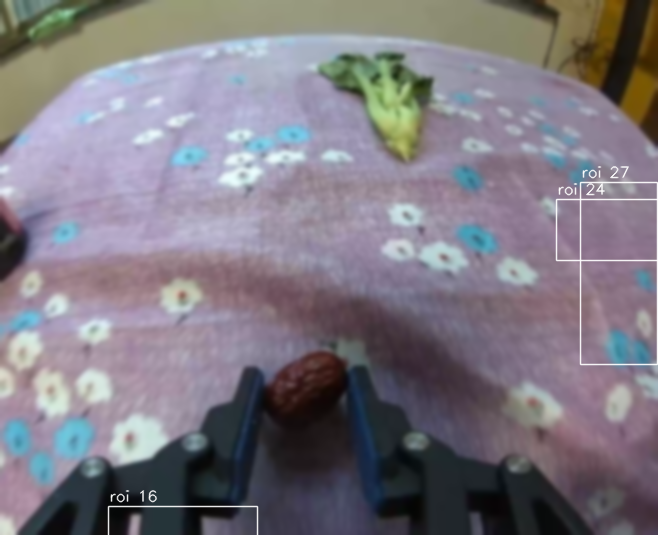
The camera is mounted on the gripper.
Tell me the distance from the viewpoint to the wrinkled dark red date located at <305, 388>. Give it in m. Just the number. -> 0.108
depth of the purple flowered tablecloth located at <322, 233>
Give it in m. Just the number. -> 0.179
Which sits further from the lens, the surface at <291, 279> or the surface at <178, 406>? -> surface at <291, 279>
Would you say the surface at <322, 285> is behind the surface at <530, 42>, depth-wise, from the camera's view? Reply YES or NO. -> NO.
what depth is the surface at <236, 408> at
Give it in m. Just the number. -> 0.090
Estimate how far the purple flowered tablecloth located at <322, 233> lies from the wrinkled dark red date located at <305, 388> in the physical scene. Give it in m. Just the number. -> 0.091
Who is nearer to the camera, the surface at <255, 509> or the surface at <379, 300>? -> surface at <255, 509>
